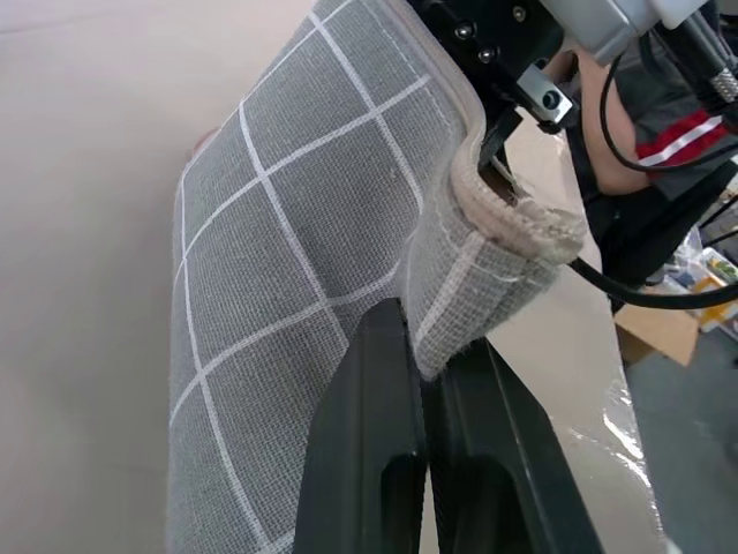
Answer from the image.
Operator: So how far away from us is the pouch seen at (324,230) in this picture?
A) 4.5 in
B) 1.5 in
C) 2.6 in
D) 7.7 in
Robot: A)
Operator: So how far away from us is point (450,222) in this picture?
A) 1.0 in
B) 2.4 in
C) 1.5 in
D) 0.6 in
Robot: B)
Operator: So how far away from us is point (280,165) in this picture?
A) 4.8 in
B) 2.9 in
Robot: A)
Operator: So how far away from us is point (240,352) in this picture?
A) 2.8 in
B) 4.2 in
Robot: B)
